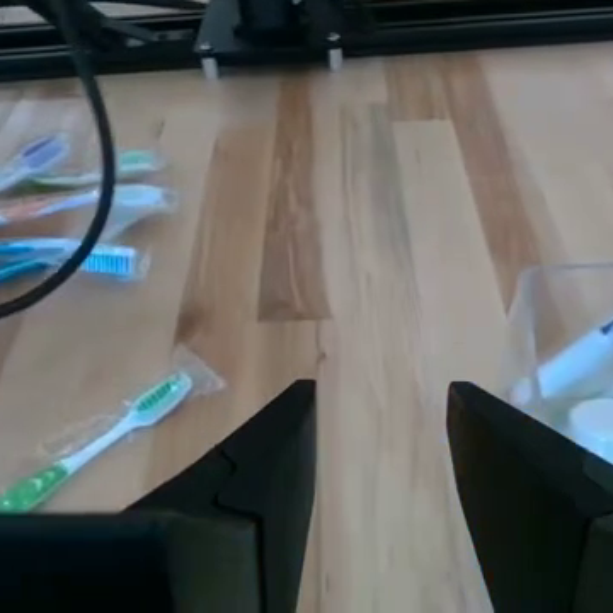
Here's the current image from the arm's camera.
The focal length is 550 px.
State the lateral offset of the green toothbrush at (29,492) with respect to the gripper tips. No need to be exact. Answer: left by 140 millimeters
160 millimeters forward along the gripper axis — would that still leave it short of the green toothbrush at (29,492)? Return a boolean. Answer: false
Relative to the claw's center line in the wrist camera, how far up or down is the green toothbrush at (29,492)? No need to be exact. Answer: down by 101 millimeters
